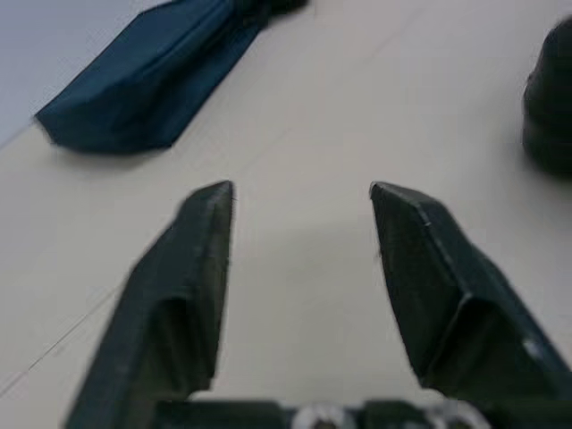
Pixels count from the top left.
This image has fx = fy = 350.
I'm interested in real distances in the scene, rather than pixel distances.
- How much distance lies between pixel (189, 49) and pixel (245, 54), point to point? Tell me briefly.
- The distance is about 137 mm.
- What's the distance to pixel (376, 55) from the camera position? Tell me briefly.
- About 323 mm.
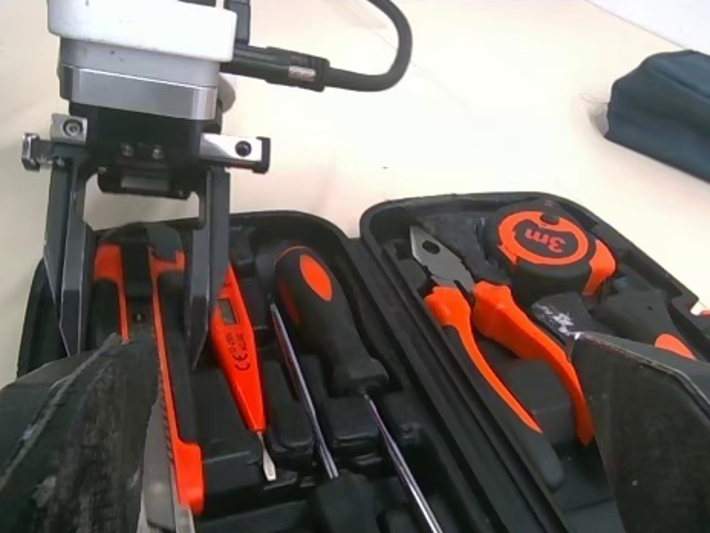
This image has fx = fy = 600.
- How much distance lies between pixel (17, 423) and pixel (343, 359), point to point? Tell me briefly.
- The distance is about 176 mm.
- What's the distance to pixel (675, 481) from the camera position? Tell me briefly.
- About 71 mm.
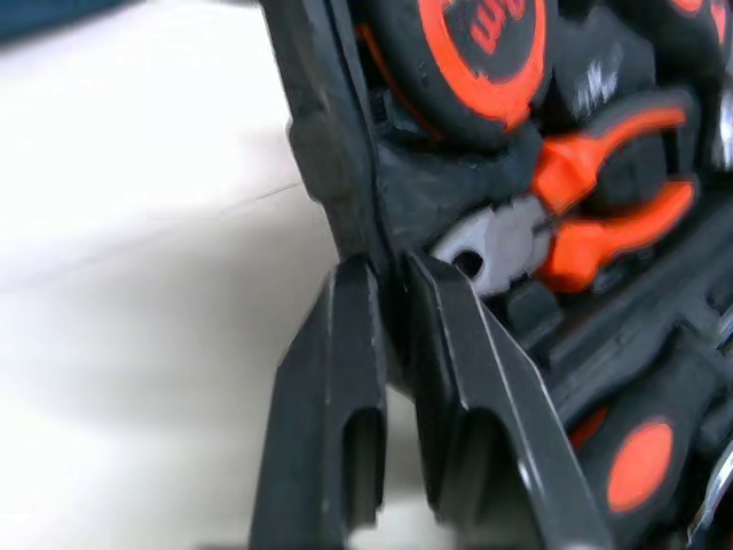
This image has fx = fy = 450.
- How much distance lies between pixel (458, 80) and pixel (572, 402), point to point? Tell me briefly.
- The distance is about 76 mm.
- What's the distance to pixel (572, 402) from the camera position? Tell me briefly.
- About 103 mm.
